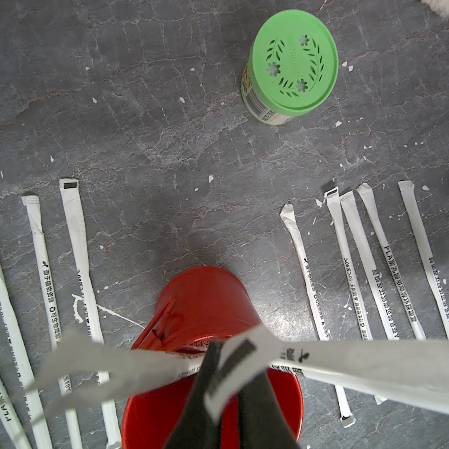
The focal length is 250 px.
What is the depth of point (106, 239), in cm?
22.1
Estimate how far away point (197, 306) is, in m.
0.158
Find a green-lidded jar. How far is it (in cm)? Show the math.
Pixel: (292, 67)
Edges: (249, 55), (334, 84)
Apparent span = sqrt((334 - 249)^2 + (84 - 55)^2) = 90 px
True span ≈ 6.8 cm
Depth = focal length * true span / apparent span = 250 * 6.8 / 90 = 18.9 cm
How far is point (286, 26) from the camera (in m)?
0.183
